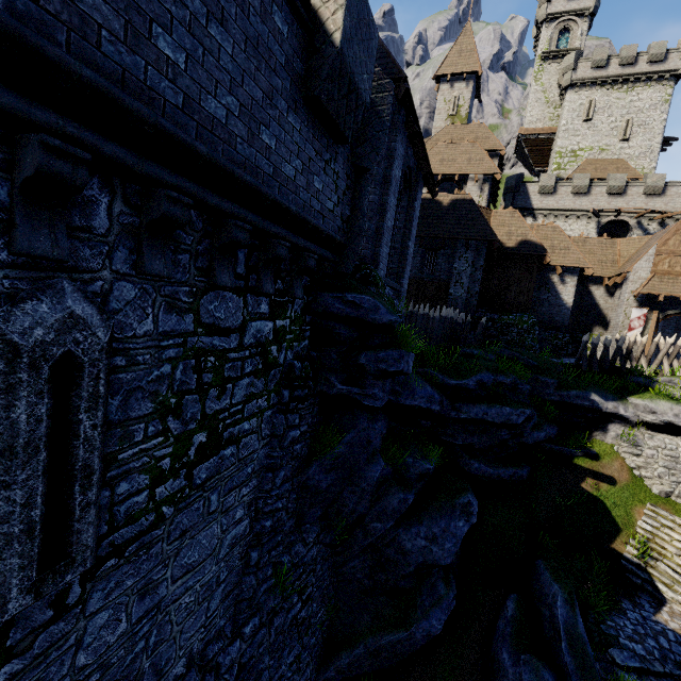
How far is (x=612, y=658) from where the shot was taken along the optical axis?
9.31 metres

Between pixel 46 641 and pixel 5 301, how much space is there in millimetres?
3204

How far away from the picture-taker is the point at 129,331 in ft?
11.3

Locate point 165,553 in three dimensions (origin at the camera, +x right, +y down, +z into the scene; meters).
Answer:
(-2.28, 2.78, 4.44)

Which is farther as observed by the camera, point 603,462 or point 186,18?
point 603,462

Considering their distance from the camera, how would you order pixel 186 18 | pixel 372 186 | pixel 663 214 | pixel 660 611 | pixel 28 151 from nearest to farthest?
pixel 28 151, pixel 186 18, pixel 372 186, pixel 660 611, pixel 663 214

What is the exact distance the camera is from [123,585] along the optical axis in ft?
12.9

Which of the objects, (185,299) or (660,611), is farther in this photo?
(660,611)

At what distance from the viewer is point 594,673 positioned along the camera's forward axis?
8.56m

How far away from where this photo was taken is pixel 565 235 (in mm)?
23891

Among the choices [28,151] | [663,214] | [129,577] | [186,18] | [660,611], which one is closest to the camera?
[28,151]

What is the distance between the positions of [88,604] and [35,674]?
1.83 feet

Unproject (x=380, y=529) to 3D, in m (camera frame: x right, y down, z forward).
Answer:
(1.13, 5.33, 9.60)

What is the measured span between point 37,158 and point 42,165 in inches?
1.9

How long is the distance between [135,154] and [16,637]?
4306mm

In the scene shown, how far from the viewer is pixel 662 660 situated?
9.46 meters

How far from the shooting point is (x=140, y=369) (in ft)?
12.0

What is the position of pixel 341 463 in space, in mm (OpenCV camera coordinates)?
(13, 3071, 8508)

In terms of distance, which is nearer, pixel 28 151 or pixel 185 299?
pixel 28 151

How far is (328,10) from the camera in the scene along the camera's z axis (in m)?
4.65

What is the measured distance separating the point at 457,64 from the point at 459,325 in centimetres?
2798

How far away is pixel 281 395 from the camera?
651cm

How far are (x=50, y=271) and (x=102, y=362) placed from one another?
85 cm
